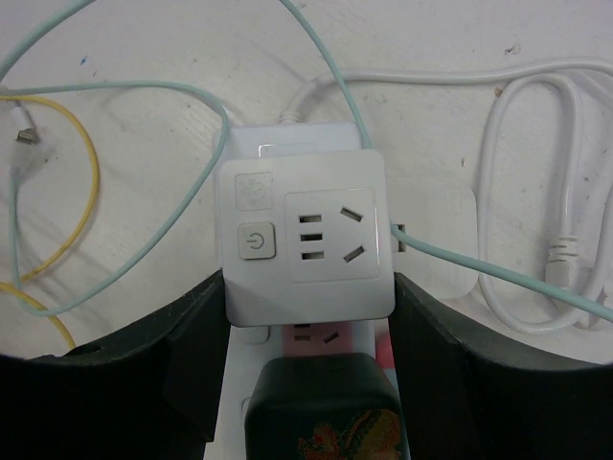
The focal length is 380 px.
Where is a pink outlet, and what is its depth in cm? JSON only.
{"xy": [329, 337], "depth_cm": 18.5}
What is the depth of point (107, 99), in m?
0.223
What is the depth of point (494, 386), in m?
0.061
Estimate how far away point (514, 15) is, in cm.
22.4
